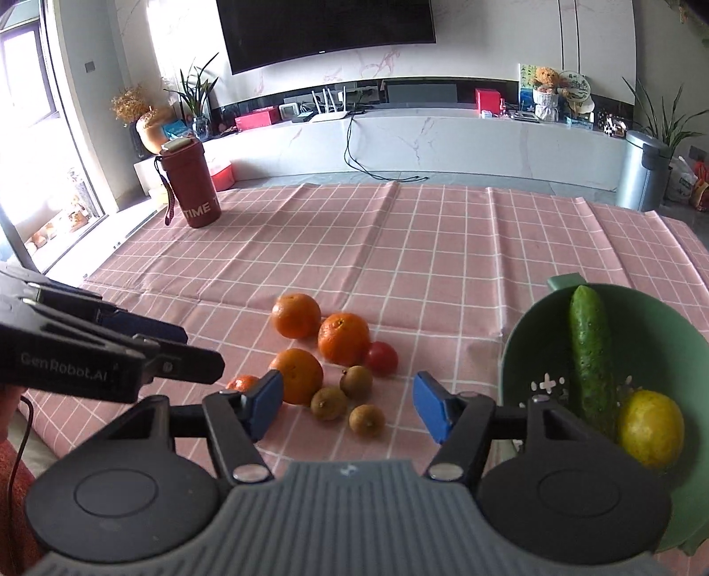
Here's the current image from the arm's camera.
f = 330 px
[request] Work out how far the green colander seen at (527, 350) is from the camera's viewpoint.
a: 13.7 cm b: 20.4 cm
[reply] b
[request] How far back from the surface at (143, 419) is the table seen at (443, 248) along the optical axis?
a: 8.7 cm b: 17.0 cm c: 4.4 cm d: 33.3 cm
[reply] d
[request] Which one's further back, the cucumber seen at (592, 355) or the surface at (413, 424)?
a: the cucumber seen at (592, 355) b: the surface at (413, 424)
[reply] b
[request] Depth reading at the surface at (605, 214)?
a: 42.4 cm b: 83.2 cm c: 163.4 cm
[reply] a
